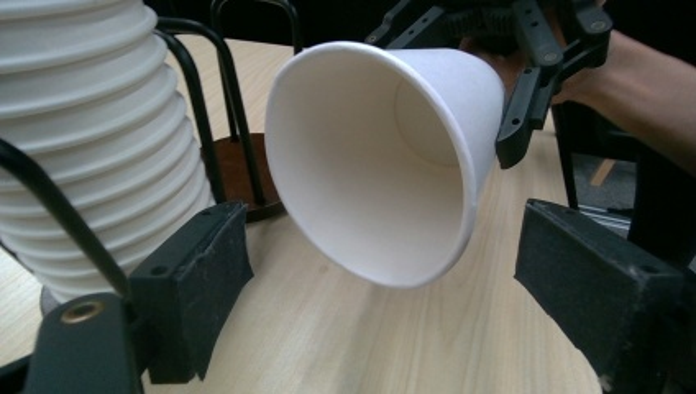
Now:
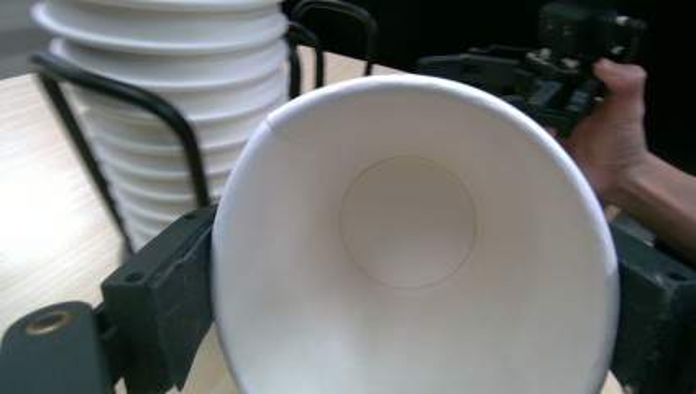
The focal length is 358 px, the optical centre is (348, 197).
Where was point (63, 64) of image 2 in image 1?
out of view
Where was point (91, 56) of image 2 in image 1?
out of view
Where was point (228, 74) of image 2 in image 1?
[85, 84]
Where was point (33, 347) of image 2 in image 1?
on the gripper
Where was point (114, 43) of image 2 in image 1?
out of view
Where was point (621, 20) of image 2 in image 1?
out of view
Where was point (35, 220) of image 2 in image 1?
out of view
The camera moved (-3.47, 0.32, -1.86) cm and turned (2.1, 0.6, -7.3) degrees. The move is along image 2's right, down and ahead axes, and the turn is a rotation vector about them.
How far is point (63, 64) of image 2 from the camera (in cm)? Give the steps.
Match in image 1: out of view, so can't triangulate
Estimated depth ≈ 11.2 cm
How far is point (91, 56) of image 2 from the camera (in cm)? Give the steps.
Match in image 1: out of view, so can't triangulate
Estimated depth ≈ 11.6 cm
